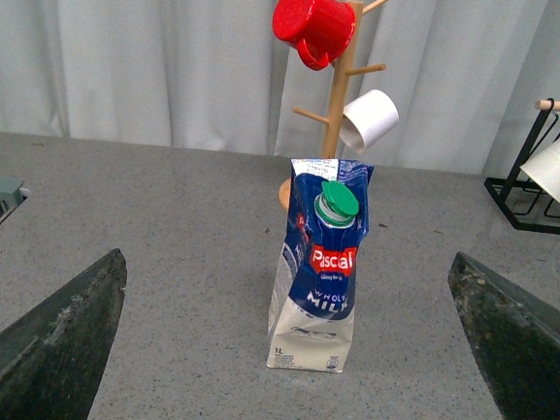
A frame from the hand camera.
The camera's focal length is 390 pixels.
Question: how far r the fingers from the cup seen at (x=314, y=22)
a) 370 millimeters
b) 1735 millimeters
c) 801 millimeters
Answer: a) 370 millimeters

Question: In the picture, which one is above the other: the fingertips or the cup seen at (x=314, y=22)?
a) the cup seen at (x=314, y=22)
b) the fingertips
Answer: a) the cup seen at (x=314, y=22)

